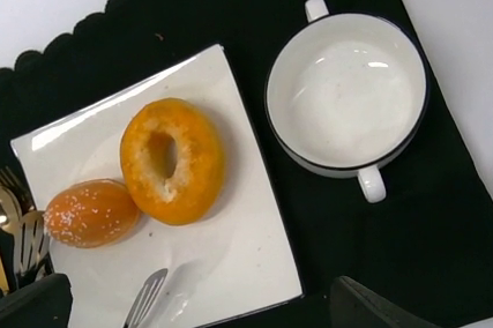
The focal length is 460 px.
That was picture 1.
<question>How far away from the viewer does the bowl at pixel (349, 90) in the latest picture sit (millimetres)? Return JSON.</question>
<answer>{"estimate_mm": 334}</answer>
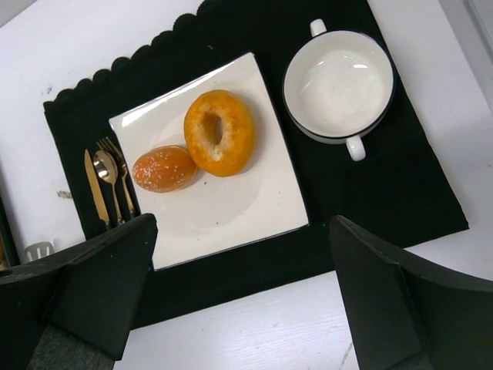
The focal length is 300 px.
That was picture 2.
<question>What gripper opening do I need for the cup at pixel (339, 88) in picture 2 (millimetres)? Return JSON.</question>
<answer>{"estimate_mm": 107}</answer>
